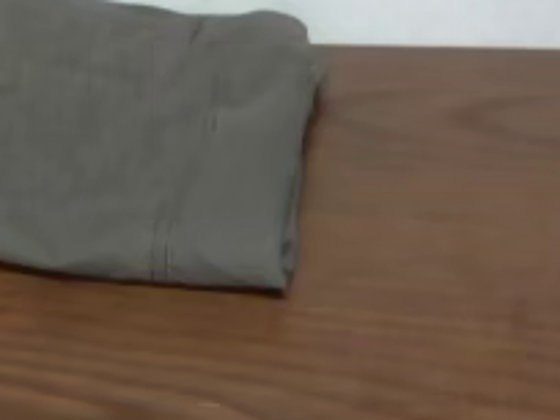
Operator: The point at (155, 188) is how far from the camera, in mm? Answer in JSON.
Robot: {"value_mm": 410}
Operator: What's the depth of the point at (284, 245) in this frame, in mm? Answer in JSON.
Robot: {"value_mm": 383}
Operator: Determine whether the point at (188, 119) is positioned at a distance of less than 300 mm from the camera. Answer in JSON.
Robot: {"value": false}
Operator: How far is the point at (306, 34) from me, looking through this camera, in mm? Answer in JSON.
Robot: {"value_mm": 553}
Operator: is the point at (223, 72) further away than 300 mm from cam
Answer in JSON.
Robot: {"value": true}
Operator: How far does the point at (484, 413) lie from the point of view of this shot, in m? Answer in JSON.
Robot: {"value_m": 0.335}
